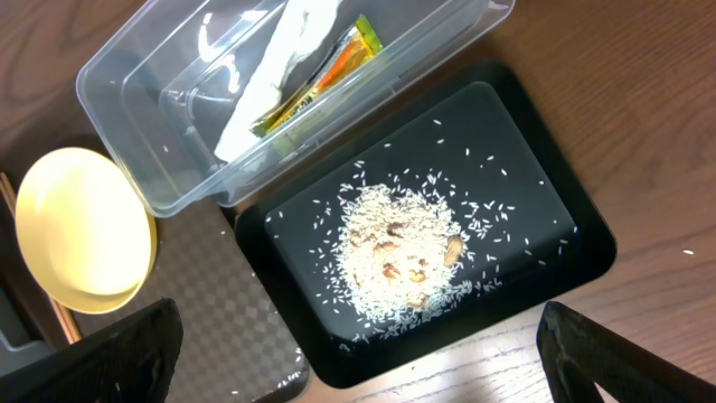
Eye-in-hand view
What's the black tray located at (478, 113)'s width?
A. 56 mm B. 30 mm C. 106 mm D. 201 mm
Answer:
D
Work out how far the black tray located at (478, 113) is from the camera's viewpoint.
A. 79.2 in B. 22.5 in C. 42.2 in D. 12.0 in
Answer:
D
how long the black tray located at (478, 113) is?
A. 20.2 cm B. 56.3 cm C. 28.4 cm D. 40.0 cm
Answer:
C
